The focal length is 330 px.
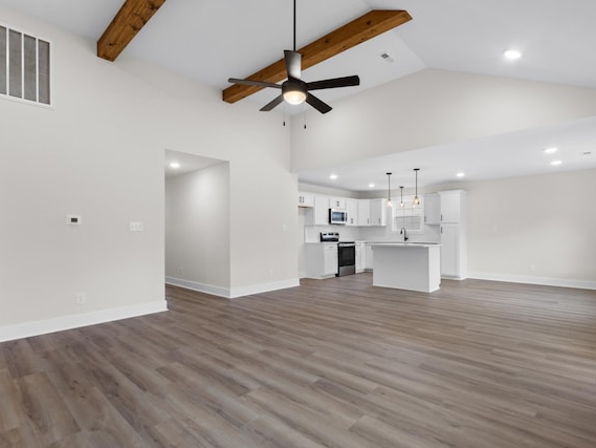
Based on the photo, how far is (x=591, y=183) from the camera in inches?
255

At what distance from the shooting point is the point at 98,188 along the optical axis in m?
4.35

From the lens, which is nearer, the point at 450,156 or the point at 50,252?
the point at 50,252

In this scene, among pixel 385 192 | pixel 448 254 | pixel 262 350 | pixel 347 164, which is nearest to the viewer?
pixel 262 350

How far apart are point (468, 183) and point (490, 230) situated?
1.30 meters

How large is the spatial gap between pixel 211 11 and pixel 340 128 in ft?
9.89

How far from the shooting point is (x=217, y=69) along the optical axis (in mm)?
5069

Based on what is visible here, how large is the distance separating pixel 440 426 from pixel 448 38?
378cm

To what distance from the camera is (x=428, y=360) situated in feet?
9.53

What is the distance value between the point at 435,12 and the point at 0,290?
5.35 m

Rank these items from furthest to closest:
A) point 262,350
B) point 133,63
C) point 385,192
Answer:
1. point 385,192
2. point 133,63
3. point 262,350

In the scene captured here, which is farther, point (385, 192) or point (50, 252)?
point (385, 192)

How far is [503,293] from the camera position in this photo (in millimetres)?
6041

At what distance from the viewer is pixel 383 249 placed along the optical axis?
6.76m

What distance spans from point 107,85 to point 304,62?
8.73 ft

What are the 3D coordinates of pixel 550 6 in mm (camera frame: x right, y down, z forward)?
(1880, -1614, 2376)

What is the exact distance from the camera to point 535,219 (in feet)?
23.5

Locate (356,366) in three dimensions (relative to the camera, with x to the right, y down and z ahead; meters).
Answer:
(0.51, 1.22, 2.80)

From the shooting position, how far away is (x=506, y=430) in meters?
1.86

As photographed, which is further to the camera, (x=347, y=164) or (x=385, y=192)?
(x=385, y=192)

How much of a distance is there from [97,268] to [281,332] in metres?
2.54

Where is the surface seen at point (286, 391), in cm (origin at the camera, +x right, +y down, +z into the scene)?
(-8, 122, 238)

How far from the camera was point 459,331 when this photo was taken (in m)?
3.75
